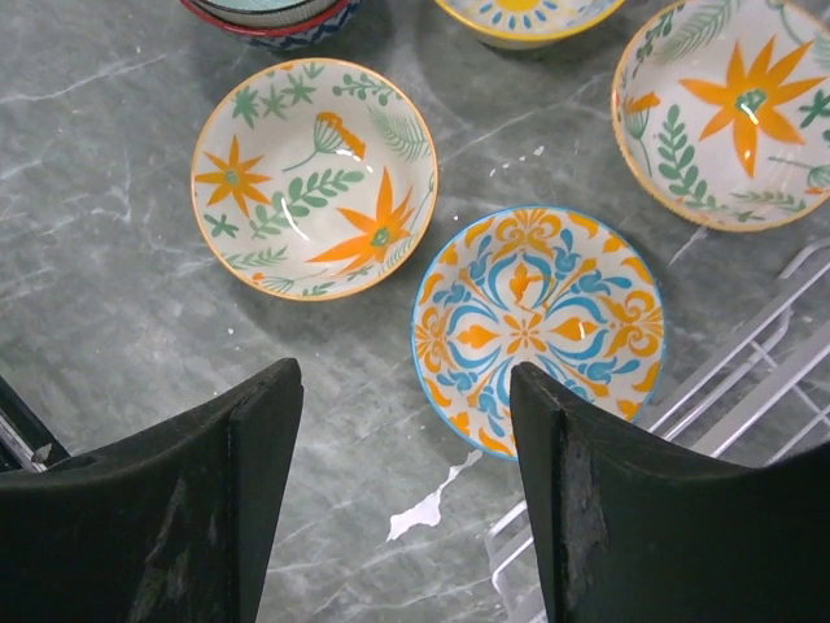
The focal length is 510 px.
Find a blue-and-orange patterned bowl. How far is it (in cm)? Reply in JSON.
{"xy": [537, 284], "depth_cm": 28.4}
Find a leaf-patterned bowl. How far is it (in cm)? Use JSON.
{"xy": [315, 169], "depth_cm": 29.2}
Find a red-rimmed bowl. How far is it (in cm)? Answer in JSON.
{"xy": [306, 33], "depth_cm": 25.6}
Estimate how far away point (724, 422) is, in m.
0.204
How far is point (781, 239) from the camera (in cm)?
29.6
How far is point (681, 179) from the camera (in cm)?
28.9
